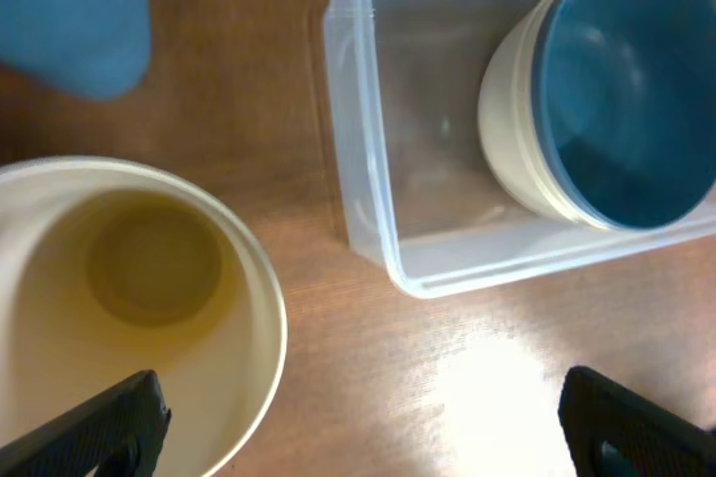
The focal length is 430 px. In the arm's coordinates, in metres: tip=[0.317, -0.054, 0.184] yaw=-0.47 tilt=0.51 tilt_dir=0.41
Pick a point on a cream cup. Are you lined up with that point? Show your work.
Cream cup: at (116, 305)
Where the gripper would land: (263, 269)
Offset right in the picture ≈ -0.085 m
Offset up in the picture ≈ -0.016 m
Picture right, in the arm's axes = (cos(yaw), sin(yaw)) = (cos(-0.47), sin(-0.47)) = (0.892, -0.453)
Picture up, in the arm's axes = (-sin(yaw), cos(yaw)) = (0.453, 0.892)
Move = offset right · picture right + offset up · picture up = -0.085 · (0.892, -0.453) + (-0.016) · (0.453, 0.892) = (-0.083, 0.024) m
New position = tip + move = (0.317, -0.054) + (-0.083, 0.024) = (0.234, -0.030) m
Distance to move = √((-0.083)² + 0.024²) = 0.086 m
Lined up (within 0.02 m)? 0.086 ≥ 0.02, so no
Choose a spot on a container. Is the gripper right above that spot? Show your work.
Container: at (379, 199)
Where the gripper would land: (263, 269)
Offset right in the picture ≈ 0.045 m
Offset up in the picture ≈ 0.045 m
Picture right, in the arm's axes = (cos(yaw), sin(yaw)) = (cos(-0.47), sin(-0.47)) = (0.892, -0.453)
Picture up, in the arm's axes = (-sin(yaw), cos(yaw)) = (0.453, 0.892)
Move = offset right · picture right + offset up · picture up = 0.045 · (0.892, -0.453) + 0.045 · (0.453, 0.892) = (0.061, 0.020) m
New position = tip + move = (0.317, -0.054) + (0.061, 0.020) = (0.378, -0.034) m
Distance to move = √(0.061² + 0.020²) = 0.064 m
Lined up (within 0.02 m)? 0.064 ≥ 0.02, so no
